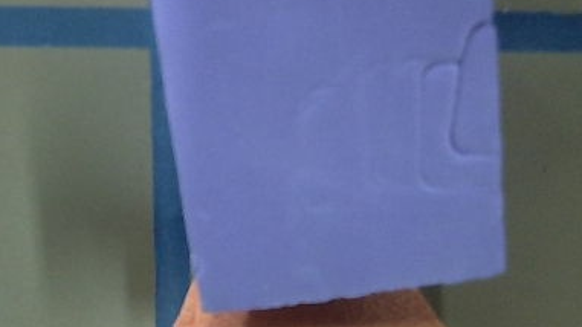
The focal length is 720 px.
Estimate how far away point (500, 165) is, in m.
0.13
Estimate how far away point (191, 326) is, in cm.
14.5
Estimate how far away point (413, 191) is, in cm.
12.7
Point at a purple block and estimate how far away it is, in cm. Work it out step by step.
Position in the image: (329, 77)
Endpoints: (174, 147), (498, 100)
Span in the image = sqrt((498 - 174)^2 + (147 - 100)^2) = 327 px
Physical span: about 5.7 cm
Depth = focal length * physical span / span in the image = 720 * 5.7 / 327 = 12.6 cm
